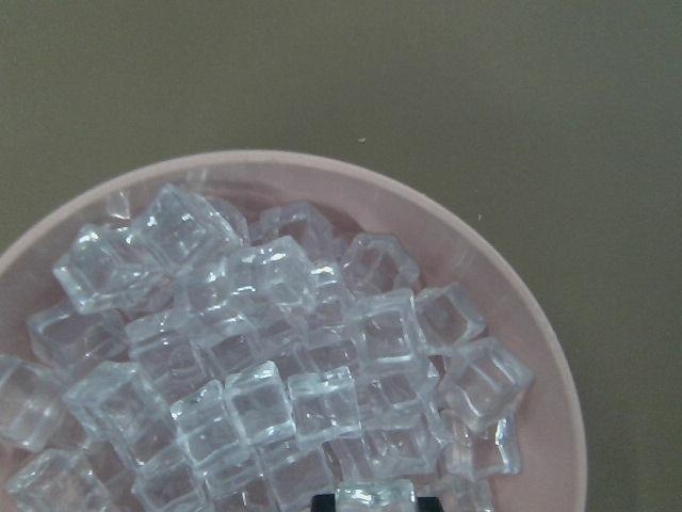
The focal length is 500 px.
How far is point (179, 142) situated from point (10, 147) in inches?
3.05

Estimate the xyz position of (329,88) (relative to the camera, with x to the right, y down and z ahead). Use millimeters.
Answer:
(-6, -83, 242)

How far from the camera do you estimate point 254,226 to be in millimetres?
189

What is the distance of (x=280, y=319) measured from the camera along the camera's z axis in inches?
7.21

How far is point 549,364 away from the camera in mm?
166

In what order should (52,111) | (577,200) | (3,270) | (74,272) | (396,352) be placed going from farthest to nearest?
(577,200), (52,111), (396,352), (74,272), (3,270)

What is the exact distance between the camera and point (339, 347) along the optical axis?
0.618ft

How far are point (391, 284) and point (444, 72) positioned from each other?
0.121 metres

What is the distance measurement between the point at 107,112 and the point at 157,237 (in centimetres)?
10.3

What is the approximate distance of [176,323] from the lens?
0.181 metres

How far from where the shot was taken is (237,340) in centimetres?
18.5

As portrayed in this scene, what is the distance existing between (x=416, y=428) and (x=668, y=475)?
0.556 feet

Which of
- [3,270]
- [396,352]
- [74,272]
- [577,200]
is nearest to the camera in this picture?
[3,270]

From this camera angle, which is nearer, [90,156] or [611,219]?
[90,156]

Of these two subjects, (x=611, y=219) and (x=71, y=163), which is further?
(x=611, y=219)

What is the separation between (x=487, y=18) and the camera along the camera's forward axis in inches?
9.75

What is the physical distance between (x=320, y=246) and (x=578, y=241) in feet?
0.475

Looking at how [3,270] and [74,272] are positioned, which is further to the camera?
[74,272]

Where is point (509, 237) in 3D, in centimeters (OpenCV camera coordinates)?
(8.6, -1.1, 25.2)

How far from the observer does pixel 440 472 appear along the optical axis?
0.196m

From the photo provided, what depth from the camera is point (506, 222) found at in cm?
25.2

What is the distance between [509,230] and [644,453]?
14.0cm

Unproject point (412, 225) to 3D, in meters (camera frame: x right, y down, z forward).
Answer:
(0.025, -0.012, 0.175)
